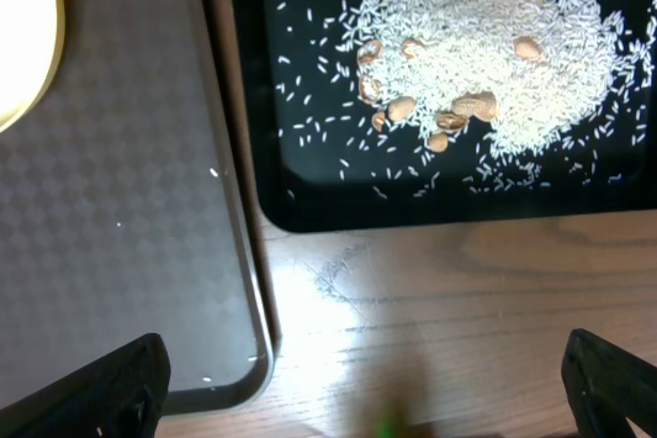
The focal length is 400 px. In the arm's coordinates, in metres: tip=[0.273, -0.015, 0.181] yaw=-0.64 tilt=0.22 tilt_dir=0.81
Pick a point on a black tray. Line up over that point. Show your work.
Black tray: pixel (310, 201)
Spot straight below the gripper: (351, 219)
Gap right in the image ≈ -0.028 m
Gap up in the image ≈ 0.008 m
Image right, in the arm's axes = (cos(yaw), sin(yaw)) = (cos(-0.64), sin(-0.64)) = (0.802, -0.597)
Image up, in the arm's axes = (-sin(yaw), cos(yaw)) = (0.597, 0.802)
Move = gap right · image right + gap up · image up = -0.028 · (0.802, -0.597) + 0.008 · (0.597, 0.802) = (-0.018, 0.023) m
New position = tip + move = (0.273, -0.015) + (-0.018, 0.023) = (0.255, 0.008) m
Distance to move = √((-0.018)² + 0.023²) = 0.029 m
Lined up before the move (within 0.02 m)? 0.029 ≥ 0.02, so no
